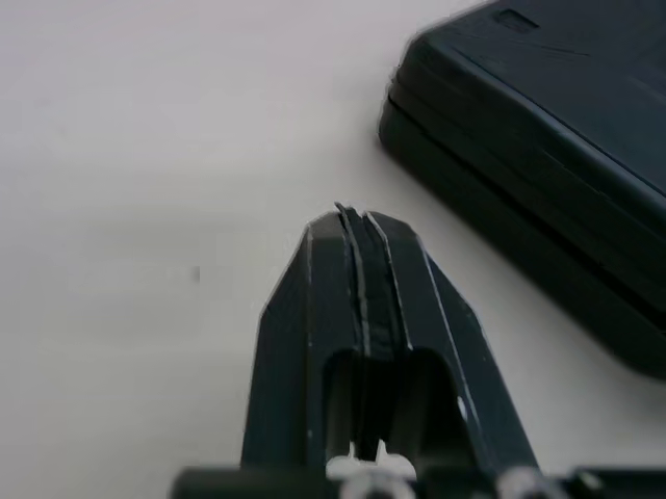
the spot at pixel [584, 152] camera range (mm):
142
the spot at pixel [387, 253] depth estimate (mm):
68
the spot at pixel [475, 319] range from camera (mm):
62
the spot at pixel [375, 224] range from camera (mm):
75
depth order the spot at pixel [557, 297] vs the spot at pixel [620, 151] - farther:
spot at pixel [557, 297]
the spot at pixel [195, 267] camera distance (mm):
150
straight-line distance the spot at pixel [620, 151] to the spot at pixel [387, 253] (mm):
126
